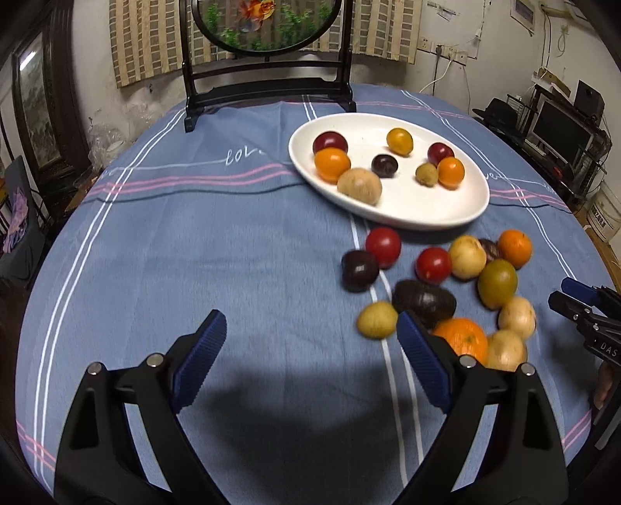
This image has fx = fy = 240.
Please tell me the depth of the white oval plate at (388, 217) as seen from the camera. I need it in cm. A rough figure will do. 19 centimetres
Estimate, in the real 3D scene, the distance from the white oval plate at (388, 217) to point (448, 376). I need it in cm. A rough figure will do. 14 centimetres
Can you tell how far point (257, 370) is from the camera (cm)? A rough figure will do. 14 centimetres
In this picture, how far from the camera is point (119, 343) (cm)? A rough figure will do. 13 centimetres
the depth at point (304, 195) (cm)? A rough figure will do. 24 centimetres
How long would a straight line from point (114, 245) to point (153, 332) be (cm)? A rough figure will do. 12 centimetres
